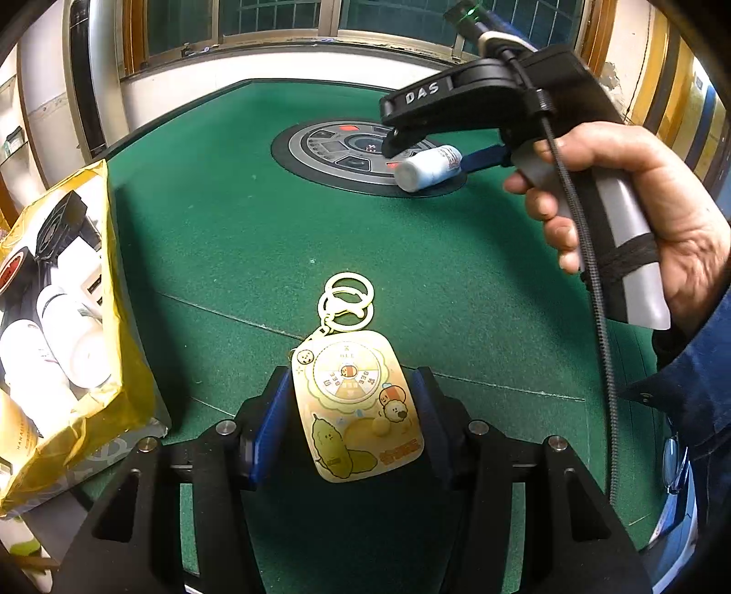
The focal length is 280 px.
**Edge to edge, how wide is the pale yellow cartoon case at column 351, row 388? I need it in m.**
0.044 meters

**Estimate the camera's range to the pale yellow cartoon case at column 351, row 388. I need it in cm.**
10.7 centimeters

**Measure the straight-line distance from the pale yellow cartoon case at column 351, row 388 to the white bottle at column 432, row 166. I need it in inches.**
7.9 inches

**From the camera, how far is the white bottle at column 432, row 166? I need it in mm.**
217 millimeters

